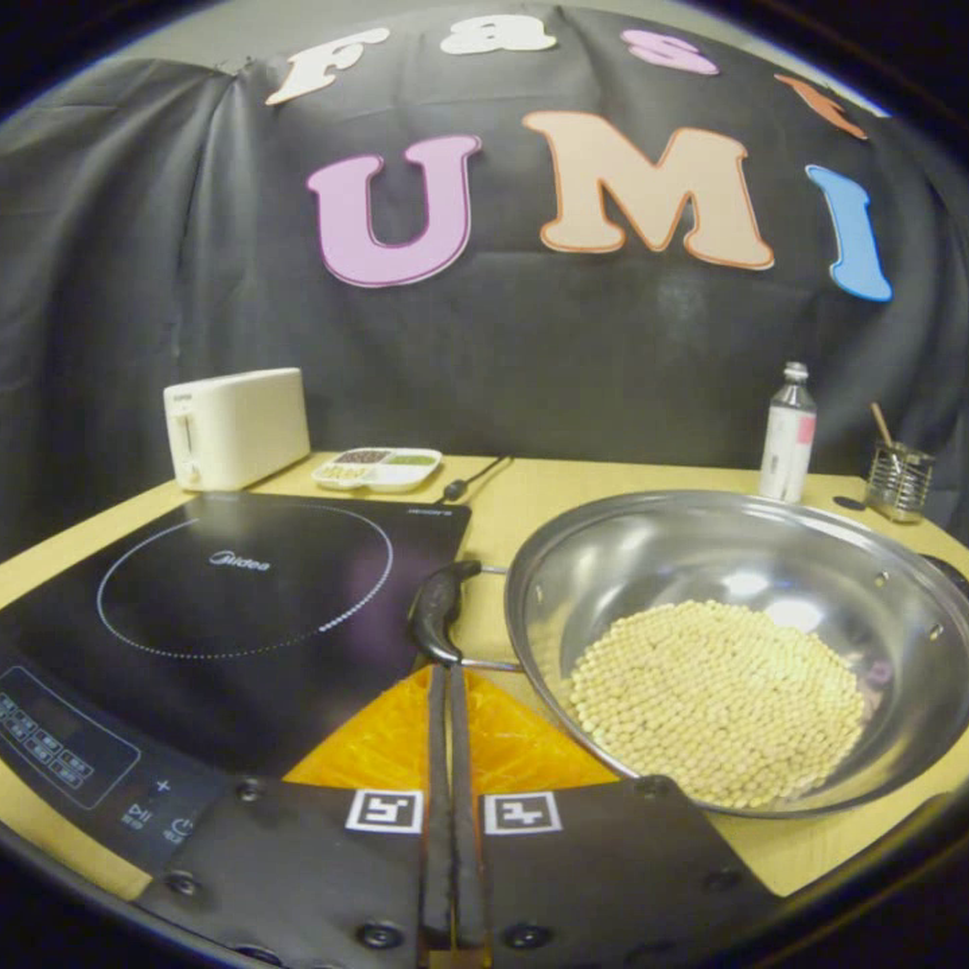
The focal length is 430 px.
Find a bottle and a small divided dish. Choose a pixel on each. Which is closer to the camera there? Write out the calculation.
Bottle: at (785, 434), depth: about 39.4 cm
Small divided dish: at (377, 467), depth: about 56.0 cm
Compare the depths: 39.4 < 56.0
Closer to the camera: bottle
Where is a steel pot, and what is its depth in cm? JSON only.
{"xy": [800, 567], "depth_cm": 23.0}
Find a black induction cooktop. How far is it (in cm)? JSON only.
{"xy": [224, 606], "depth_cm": 20.4}
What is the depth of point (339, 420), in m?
0.695
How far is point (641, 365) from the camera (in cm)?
55.6
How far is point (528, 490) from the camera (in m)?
0.532
